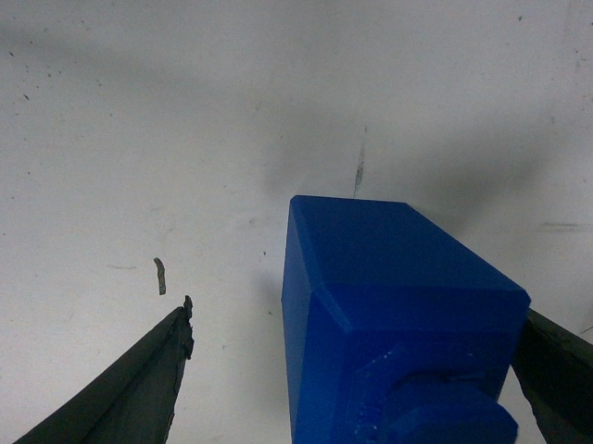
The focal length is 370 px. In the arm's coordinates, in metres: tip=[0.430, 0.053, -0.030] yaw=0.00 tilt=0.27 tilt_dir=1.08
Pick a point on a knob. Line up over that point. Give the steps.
Knob: pixel (446, 417)
Going straight down, the gripper lands at: (325, 309)
Error right in the picture ≈ 0.012 m
Error up in the picture ≈ 0.001 m
Picture right, in the arm's axes = (cos(yaw), sin(yaw)) = (cos(0.00), sin(0.00)) = (1.000, 0.000)
Picture up, in the arm's axes = (-sin(yaw), cos(yaw)) = (0.000, 1.000)
Move = error right × picture right + error up × picture up = 0.012 × (1.000, 0.000) + 0.001 × (0.000, 1.000) = (0.012, 0.001) m
Goal = tip + move = (0.430, 0.053) + (0.012, 0.001) = (0.442, 0.054) m
Distance to move = √(0.012² + 0.001²) = 0.012 m
Lined up to begin with (within 0.02 m)? 0.012 < 0.02, so yes
